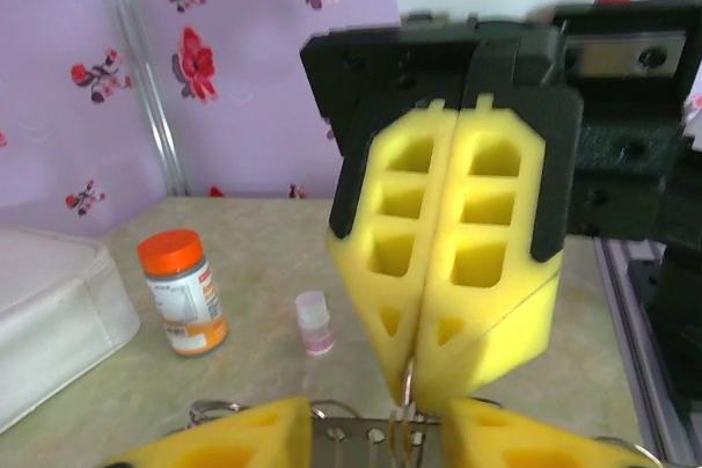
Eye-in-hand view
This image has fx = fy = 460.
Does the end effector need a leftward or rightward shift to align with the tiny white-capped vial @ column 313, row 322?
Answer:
Left.
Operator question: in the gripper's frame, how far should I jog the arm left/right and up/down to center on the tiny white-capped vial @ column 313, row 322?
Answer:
5.5 cm to the left, then 17.4 cm down.
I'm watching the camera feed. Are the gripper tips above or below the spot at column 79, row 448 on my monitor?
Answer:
Above.
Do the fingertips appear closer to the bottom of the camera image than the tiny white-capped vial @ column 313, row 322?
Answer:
Yes.
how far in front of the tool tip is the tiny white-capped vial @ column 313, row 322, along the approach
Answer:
24.1 cm.
